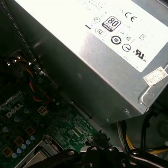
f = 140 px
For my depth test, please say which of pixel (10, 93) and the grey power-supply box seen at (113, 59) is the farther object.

Pixel (10, 93).

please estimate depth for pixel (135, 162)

About 9.5 cm.

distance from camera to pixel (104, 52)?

About 8.4 cm.

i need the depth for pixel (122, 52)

About 8.4 cm.

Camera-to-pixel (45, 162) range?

About 9.2 cm.

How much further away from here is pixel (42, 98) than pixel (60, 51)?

About 11.2 cm.

